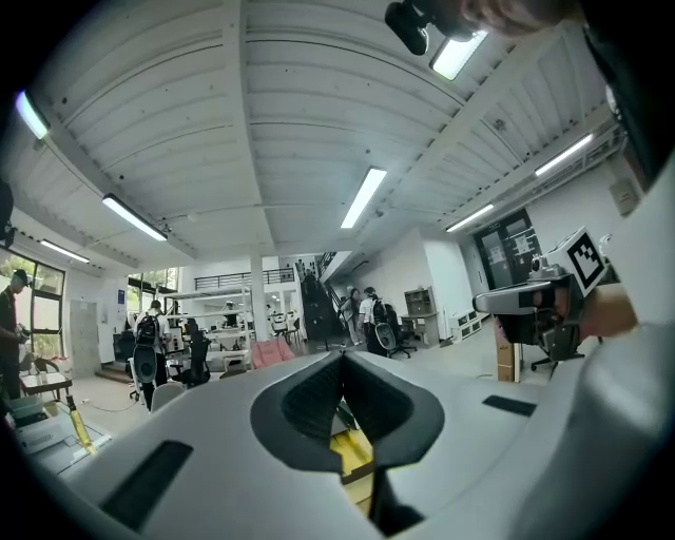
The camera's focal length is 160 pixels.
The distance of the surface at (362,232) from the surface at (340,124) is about 2.49 m.
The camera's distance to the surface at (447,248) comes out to 3.74 m.
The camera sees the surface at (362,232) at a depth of 3.62 m.
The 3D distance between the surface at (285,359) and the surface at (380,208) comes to 3.02 m.
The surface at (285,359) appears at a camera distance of 2.44 m.
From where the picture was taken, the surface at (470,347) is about 2.42 m away.
